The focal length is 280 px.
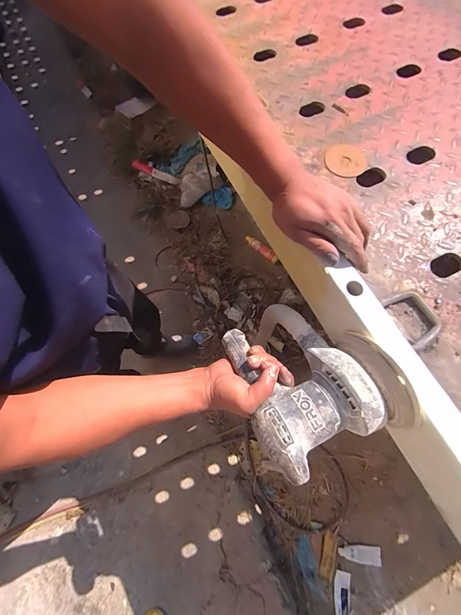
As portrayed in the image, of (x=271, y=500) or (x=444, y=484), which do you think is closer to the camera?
(x=444, y=484)

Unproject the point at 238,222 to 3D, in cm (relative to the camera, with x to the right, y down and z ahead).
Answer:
(5.2, -55.1, 182.0)

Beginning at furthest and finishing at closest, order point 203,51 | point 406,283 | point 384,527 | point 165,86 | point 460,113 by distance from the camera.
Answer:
point 384,527
point 460,113
point 406,283
point 165,86
point 203,51

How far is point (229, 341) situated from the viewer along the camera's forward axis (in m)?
0.45

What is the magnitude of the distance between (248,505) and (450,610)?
2.474 feet

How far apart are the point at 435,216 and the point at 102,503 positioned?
54.69 inches

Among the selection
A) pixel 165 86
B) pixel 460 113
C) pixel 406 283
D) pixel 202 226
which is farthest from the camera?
pixel 202 226

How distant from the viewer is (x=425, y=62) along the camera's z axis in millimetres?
609

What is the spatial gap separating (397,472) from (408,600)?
0.40 metres

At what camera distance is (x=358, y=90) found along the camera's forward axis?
589 millimetres

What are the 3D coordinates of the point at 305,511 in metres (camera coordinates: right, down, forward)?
(0.296, 0.800, 1.108)

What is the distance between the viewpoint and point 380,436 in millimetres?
1195

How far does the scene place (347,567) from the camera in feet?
3.38

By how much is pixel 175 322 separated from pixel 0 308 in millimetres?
1222

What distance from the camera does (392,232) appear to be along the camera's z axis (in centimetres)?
47.1

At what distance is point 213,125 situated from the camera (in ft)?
1.14

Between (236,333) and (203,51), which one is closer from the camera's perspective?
(203,51)

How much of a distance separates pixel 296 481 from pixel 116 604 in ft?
3.61

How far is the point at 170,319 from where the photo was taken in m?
1.46

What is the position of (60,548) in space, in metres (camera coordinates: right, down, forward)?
(-0.623, 0.880, 1.030)

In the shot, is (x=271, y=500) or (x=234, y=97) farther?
(x=271, y=500)

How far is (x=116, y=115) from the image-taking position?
210.7cm

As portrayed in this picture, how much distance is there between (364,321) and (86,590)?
1.30 m
